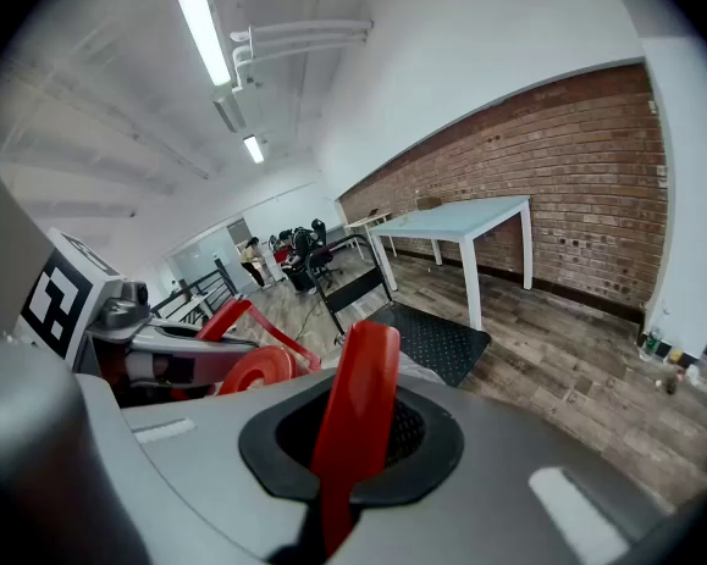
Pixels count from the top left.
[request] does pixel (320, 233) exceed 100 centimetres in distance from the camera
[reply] Yes.
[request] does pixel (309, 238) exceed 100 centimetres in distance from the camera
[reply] Yes.
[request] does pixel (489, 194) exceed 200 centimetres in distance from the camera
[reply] No.
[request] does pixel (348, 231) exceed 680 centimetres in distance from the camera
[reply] No.
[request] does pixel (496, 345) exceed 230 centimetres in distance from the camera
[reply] No.
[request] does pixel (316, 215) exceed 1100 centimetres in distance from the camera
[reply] No.
